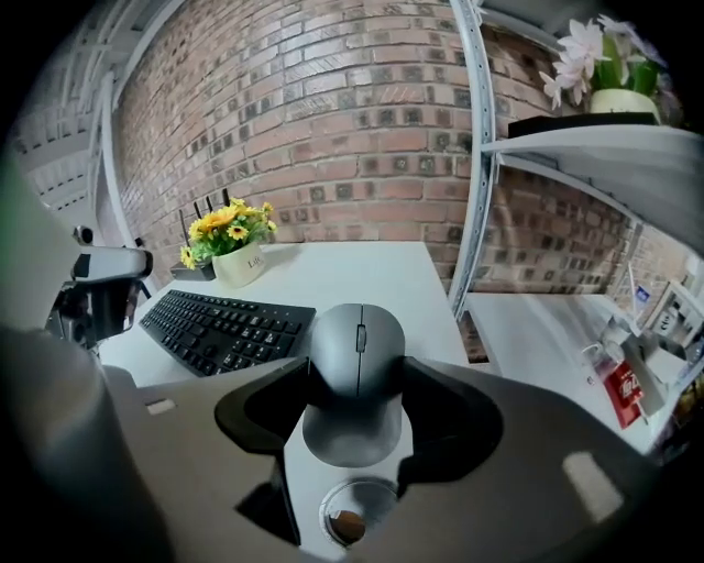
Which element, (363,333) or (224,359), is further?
(224,359)

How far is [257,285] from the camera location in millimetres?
328

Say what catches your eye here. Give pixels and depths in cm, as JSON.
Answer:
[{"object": "mouse", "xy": [355, 341], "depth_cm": 9.2}]

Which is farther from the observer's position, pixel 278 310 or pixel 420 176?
pixel 420 176

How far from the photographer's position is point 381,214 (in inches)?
17.17

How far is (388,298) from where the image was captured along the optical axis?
10.14 inches

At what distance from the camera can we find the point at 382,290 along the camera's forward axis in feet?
0.904

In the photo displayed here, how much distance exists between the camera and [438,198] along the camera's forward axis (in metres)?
0.377

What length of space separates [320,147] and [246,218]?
0.879 feet

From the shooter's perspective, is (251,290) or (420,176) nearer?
(251,290)

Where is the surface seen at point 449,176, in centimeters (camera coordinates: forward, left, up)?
(34.1, -24.2, 25.6)

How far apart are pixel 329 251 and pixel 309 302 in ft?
0.695

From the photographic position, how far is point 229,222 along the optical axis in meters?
0.276

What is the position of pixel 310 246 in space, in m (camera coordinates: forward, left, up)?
(0.489, 0.127, 0.097)

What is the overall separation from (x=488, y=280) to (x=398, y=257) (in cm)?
35.6

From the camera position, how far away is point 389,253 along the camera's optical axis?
1.304 feet

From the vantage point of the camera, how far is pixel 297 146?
1.228 ft

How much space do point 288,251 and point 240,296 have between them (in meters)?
0.216
